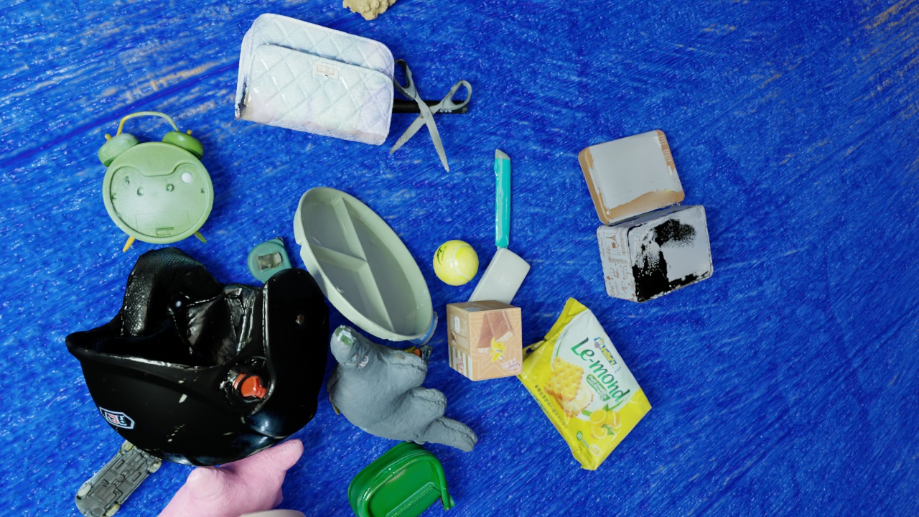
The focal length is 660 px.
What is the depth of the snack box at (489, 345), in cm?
92.9
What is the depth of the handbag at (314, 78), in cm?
84.5
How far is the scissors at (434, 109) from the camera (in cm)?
92.4
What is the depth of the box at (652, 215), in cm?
109.1
